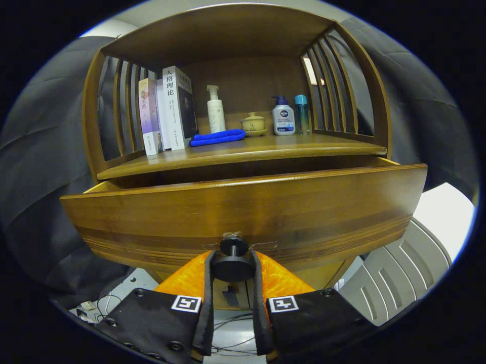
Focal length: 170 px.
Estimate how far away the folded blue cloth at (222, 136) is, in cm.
40.4
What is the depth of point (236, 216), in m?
0.137
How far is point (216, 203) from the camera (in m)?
0.134
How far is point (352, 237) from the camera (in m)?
0.146
